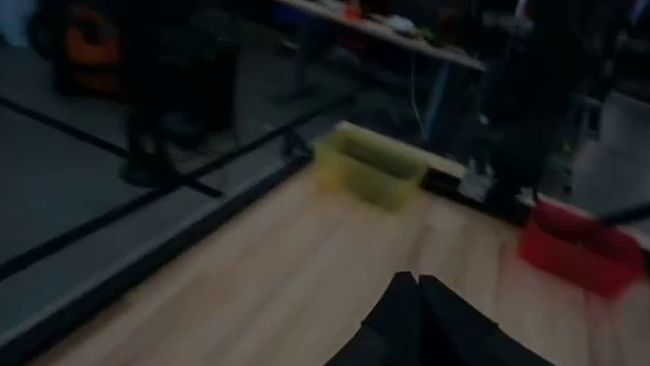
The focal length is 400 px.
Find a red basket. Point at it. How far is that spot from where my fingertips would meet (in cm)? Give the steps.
Where the fingertips would meet: pixel (423, 297), depth ≈ 11.0 cm
Red basket: pixel (586, 252), depth ≈ 61.8 cm
Forward = object depth - fingertip depth = 61.8 - 11.0 = 50.8 cm
Right of the fingertips ≈ 29.9 cm
Down from the fingertips ≈ 2.0 cm
Straight-line distance = √(forward² + right² + down²) = √(50.8² + 29.9² + 2.0²) = 59.0 cm
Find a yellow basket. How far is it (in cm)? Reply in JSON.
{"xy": [365, 166], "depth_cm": 66.9}
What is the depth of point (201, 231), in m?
0.522
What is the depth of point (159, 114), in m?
2.021
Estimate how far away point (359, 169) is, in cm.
67.5
